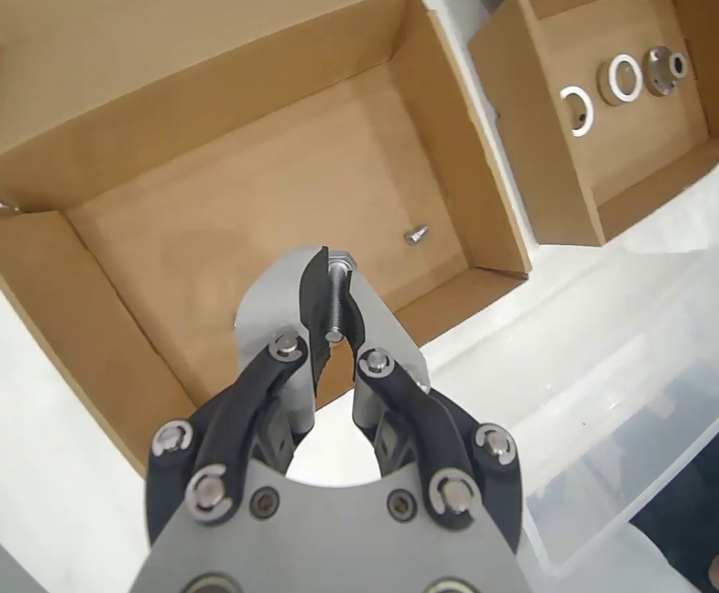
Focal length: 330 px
Tell me the distance from the camera to the surface at <580, 58>.

322 mm.

How much distance separates the camera from the surface at <649, 170>?

373 mm.

Please give distance of the surface at <649, 170> from the surface at <14, 509>.

727 mm.

Is the surface at <517, 58> nearer the camera than the surface at <569, 37> is? True or false?

True.

Do you think the surface at <556, 562> or the surface at <14, 509> is closer to the camera?

The surface at <14, 509>.

Under 600 mm from the camera, the surface at <296, 196>? True or false?

True.

